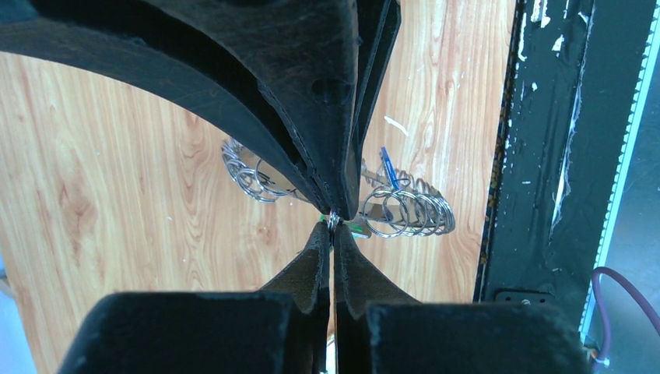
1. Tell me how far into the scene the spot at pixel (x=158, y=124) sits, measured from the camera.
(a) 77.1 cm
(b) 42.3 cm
b
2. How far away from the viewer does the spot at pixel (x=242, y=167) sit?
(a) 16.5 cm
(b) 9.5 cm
a
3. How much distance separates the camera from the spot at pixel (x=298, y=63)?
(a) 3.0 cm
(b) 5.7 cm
b
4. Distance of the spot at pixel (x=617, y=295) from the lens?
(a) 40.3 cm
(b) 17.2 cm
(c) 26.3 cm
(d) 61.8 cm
a
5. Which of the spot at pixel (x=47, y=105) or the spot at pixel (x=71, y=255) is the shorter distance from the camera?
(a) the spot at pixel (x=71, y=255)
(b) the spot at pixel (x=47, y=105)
b
